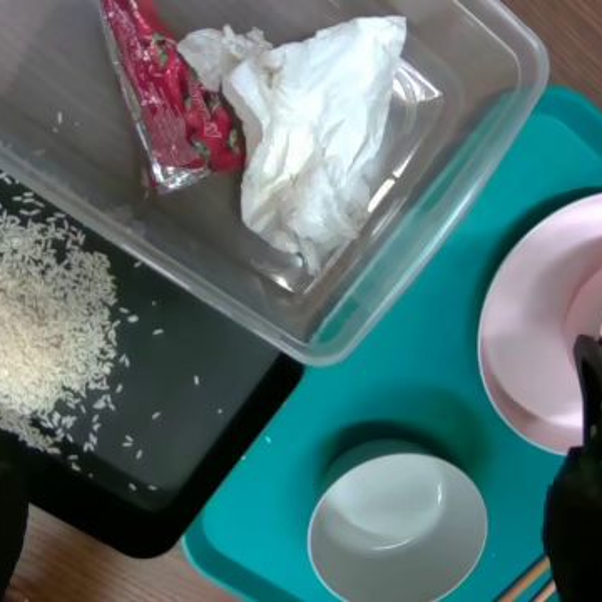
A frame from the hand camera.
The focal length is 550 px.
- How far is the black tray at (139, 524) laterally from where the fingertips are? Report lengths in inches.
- Looks like 4.2 in left.
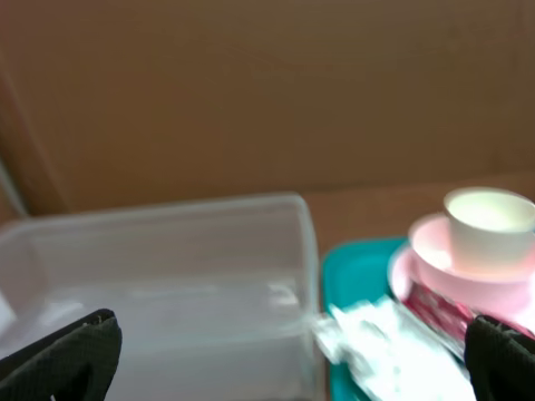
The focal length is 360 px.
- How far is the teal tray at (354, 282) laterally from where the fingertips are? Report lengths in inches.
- Looks like 2.5 in right.
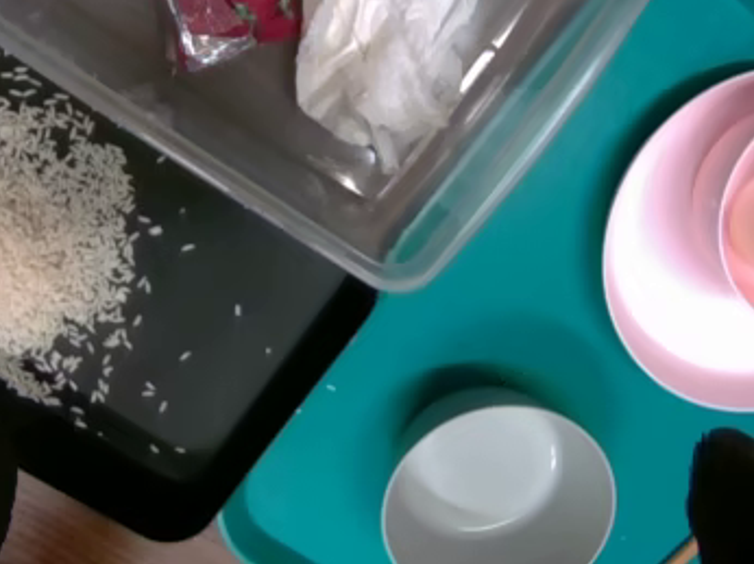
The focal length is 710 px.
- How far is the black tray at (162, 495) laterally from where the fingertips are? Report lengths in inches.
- Looks like 4.2 in left.
